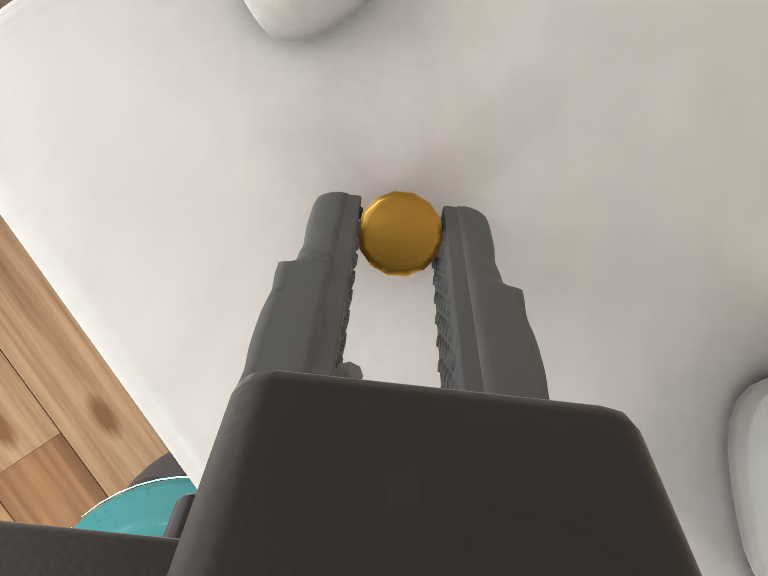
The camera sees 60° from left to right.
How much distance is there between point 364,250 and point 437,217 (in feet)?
0.06

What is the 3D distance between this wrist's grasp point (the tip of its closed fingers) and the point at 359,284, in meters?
0.06

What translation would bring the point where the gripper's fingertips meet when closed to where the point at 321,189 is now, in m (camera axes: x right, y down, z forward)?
(-0.025, -0.019, 0.057)

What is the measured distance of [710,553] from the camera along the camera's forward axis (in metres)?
0.24

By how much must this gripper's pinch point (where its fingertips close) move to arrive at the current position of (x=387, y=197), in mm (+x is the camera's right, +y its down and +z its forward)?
(-3, -6, -16)

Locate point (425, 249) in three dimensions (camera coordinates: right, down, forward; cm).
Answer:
(0.9, -0.9, 15.3)

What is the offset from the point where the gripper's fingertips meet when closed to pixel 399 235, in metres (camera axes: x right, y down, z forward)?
(0.000, 0.003, -0.015)

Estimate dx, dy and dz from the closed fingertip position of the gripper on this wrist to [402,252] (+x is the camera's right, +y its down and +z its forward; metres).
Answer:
(0.001, 0.006, -0.015)

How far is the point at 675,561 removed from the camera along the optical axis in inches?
1.56

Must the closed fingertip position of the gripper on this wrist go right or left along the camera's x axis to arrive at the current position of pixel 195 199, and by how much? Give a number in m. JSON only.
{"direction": "left", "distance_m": 0.067}

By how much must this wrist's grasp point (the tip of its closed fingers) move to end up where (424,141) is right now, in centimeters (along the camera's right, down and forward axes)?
(1.0, -3.4, 5.6)

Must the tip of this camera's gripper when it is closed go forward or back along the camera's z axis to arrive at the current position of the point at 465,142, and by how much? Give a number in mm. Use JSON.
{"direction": "forward", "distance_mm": 56}

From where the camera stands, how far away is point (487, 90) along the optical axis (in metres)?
0.22

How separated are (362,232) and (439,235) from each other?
0.058 ft

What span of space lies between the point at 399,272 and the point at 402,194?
1.8 centimetres

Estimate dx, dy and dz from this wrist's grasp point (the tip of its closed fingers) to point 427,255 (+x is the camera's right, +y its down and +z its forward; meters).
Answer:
(0.006, 0.007, -0.015)

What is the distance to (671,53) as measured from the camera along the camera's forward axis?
222 mm

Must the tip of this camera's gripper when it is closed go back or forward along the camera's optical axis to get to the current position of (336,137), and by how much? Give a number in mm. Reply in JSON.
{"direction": "forward", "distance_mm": 55}

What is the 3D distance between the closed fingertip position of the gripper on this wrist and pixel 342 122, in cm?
7.0

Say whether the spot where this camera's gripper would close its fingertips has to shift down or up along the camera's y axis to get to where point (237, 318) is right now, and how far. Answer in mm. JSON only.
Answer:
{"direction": "down", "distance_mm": 25}
